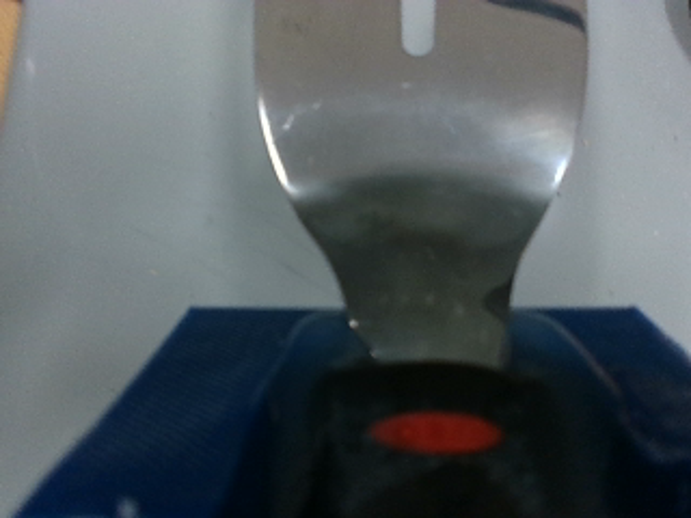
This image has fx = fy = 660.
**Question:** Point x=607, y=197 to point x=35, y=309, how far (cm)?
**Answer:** 13.7 cm

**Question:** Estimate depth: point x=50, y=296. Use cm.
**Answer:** 15.3 cm

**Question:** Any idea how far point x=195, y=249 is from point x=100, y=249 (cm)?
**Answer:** 2.3 cm

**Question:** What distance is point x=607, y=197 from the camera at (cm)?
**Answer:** 16.2 cm

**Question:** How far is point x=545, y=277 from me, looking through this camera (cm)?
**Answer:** 15.2 cm

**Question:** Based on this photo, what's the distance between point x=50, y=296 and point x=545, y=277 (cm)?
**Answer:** 11.4 cm

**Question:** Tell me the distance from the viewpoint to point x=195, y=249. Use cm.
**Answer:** 15.7 cm

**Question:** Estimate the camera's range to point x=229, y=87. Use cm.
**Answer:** 17.8 cm

